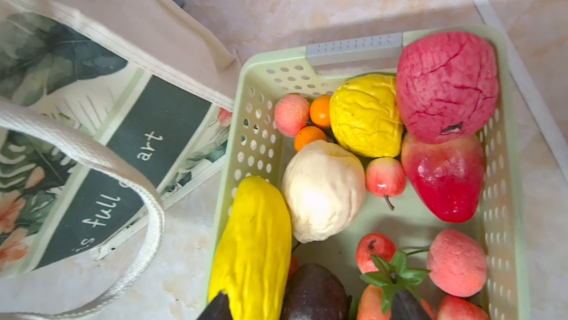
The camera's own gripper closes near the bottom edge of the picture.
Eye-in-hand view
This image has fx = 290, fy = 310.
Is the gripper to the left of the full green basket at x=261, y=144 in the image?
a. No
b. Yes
a. No
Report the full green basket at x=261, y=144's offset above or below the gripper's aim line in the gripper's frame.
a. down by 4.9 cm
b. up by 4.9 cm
a. down by 4.9 cm
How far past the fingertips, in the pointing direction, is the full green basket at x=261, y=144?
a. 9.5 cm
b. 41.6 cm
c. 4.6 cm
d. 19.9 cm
d. 19.9 cm
